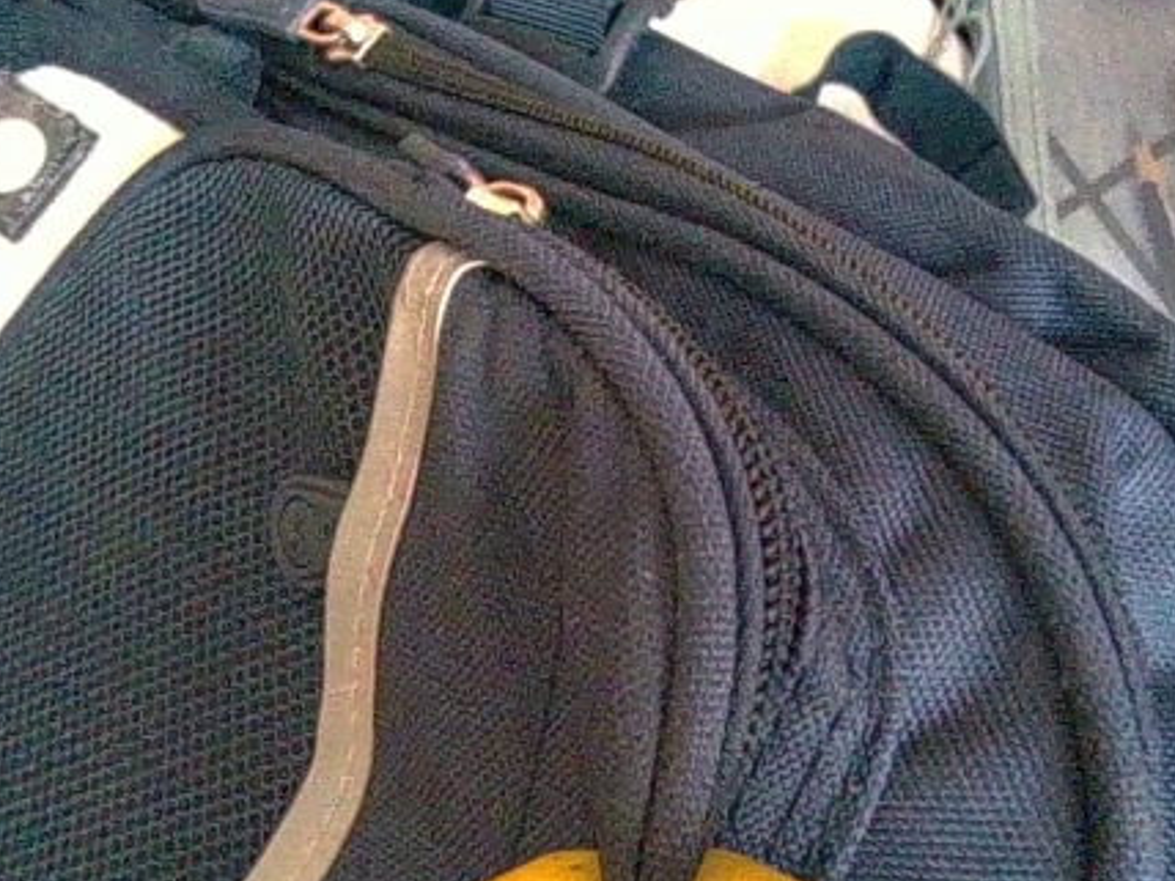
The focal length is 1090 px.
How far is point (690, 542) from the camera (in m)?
0.102
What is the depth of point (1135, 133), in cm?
26.4
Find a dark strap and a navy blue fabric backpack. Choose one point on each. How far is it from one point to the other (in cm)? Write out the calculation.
Dark strap: pixel (910, 94), depth ≈ 26.1 cm
Navy blue fabric backpack: pixel (380, 451), depth ≈ 13.0 cm
Offset across the image ≈ 13.7 cm
Depth offset = 26.1 - 13.0 = 13.1 cm
Total distance = √(offset across the image² + depth offset²) = √(13.7² + 13.1²) = 19.0 cm
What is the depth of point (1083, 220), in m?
0.260
